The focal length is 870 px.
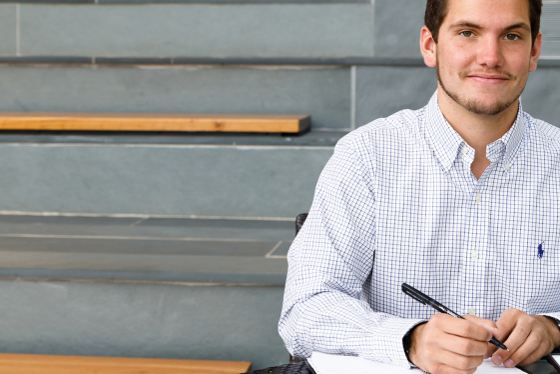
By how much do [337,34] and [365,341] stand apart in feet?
7.32

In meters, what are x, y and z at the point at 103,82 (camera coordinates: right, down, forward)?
(-0.56, -0.33, 2.79)

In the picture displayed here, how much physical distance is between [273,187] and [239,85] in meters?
0.47

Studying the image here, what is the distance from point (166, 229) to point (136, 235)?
106 mm

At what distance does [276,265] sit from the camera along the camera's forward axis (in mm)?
1876

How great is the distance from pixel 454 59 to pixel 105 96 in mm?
1729

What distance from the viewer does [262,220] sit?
246 cm

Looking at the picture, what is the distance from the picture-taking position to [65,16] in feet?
10.4

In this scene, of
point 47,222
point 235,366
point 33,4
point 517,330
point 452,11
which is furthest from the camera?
point 33,4

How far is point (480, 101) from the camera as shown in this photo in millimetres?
1270

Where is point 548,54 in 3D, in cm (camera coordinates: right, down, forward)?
(104, -51, 330)

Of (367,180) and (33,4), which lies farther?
(33,4)

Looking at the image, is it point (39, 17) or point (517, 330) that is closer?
point (517, 330)

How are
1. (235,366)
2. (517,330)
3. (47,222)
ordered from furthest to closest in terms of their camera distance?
(47,222) > (235,366) > (517,330)

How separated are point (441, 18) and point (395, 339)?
0.52m

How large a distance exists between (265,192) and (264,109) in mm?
411

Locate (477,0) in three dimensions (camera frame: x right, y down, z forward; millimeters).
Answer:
(289, -272, 1250)

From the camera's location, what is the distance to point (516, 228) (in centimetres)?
130

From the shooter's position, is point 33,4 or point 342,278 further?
point 33,4

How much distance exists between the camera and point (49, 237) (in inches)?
87.4

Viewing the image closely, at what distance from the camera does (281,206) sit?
247 centimetres

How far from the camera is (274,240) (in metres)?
2.17

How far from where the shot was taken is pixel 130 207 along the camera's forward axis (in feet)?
8.24
